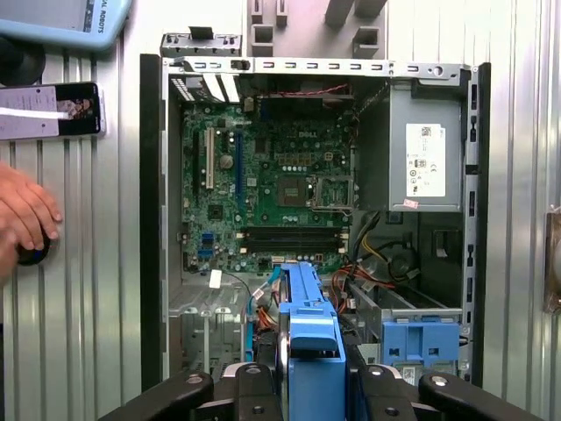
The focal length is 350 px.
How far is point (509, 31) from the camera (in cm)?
53.0
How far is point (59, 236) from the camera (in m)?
0.511
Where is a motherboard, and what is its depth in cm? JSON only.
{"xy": [269, 189], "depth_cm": 50.5}
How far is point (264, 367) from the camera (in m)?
0.118
